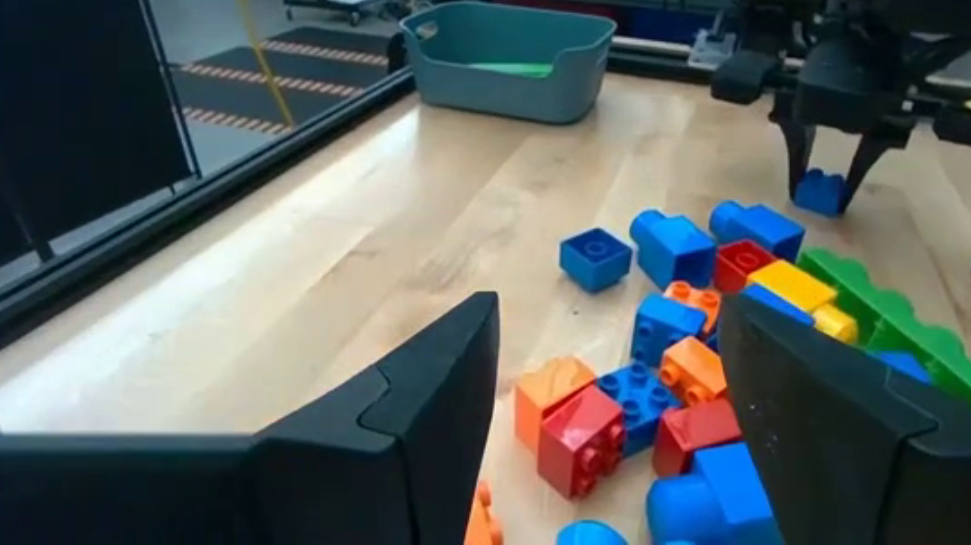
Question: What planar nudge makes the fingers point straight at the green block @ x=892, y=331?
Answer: 15.8 cm to the right; 9.2 cm down.

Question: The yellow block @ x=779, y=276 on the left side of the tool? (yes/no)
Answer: No.

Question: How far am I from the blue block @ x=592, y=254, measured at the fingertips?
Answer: 23.5 cm.

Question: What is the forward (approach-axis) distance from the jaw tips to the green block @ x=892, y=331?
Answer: 15.7 cm.

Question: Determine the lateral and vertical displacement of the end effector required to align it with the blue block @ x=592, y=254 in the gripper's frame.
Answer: 1.1 cm to the right; 7.7 cm down.

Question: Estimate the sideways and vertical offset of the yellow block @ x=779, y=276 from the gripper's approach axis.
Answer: 11.2 cm to the right; 7.8 cm down.

